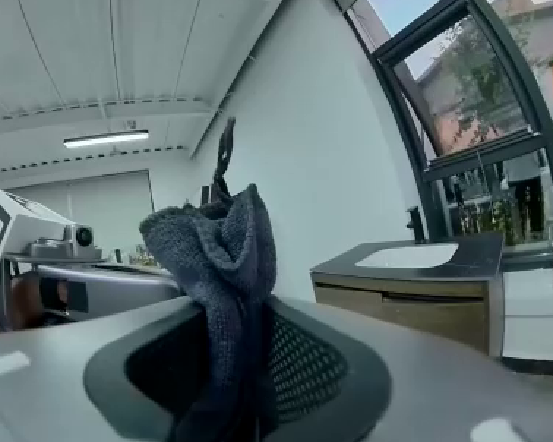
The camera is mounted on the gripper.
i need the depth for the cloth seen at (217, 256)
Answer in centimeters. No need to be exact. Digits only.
9

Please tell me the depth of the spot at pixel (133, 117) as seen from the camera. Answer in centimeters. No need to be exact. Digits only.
242

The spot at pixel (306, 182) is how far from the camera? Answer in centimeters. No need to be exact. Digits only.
188

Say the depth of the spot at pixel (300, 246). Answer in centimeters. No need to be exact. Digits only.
214

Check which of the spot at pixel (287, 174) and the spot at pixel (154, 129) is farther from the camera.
spot at pixel (154, 129)

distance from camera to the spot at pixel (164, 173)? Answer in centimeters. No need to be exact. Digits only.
433

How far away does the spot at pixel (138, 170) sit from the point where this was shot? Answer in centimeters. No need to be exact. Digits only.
407

